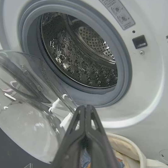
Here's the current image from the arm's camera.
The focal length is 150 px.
(1) What distance is the grey gasket seen at <124, 69> from the camera at? Use m. Use a full sentence.
Solution: Relative to the camera, the grey gasket seen at <124, 69> sits at a depth of 0.333 m.
(2) how far between the point at <26, 15> and the grey gasket seen at <124, 69>
Use m. Use a full sentence.
Solution: distance from the point at <26, 15> to the grey gasket seen at <124, 69> is roughly 0.261 m
(3) Range to the point at <78, 46>? Use m. Use a full sentence.
Solution: The point at <78, 46> has a depth from the camera of 0.729 m.
(4) Tell me if the point at <166, 17> is farther away than the point at <94, 3>. Answer yes or no.
Solution: no
(5) Is the separation between the point at <32, 22> and the camera under 0.8 m? Answer yes or no.
Solution: yes
(6) Estimate depth: the point at <26, 15>. Use m. Use a full sentence.
Solution: The estimated depth of the point at <26, 15> from the camera is 0.365 m.
(7) What's the camera depth reading for the point at <140, 31>? Use m. Use a full sentence.
Solution: The point at <140, 31> has a depth from the camera of 0.261 m.
